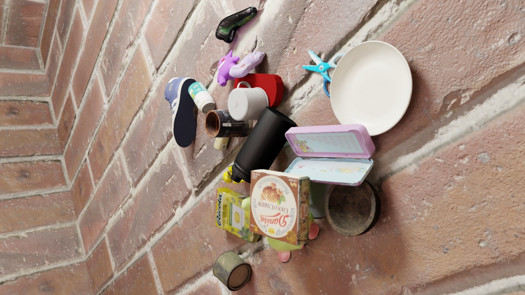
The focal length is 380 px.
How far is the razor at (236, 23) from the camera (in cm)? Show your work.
Edges: (251, 6), (220, 40)
Physical span across the view: about 12.5 cm
Span in the image = sqrt((251 - 220)^2 + (40 - 6)^2) = 46 px
Distance = focal length * physical span / span in the image = 380 * 12.5 / 46 = 103.3 cm
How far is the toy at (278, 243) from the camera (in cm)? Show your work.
Edges: (245, 198), (290, 260)
Physical span across the view: about 18.6 cm
Span in the image = sqrt((290 - 245)^2 + (260 - 198)^2) = 77 px
Distance = focal length * physical span / span in the image = 380 * 18.6 / 77 = 91.8 cm
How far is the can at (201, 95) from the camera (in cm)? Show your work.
Edges: (192, 83), (210, 110)
Physical span across the view: about 10.4 cm
Span in the image = sqrt((210 - 192)^2 + (110 - 83)^2) = 32 px
Distance = focal length * physical span / span in the image = 380 * 10.4 / 32 = 123.5 cm
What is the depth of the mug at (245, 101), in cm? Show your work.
Edges: (227, 103), (269, 103)
Physical span across the view: about 10.4 cm
Span in the image = 269 - 227 = 42 px
Distance = focal length * physical span / span in the image = 380 * 10.4 / 42 = 94.1 cm
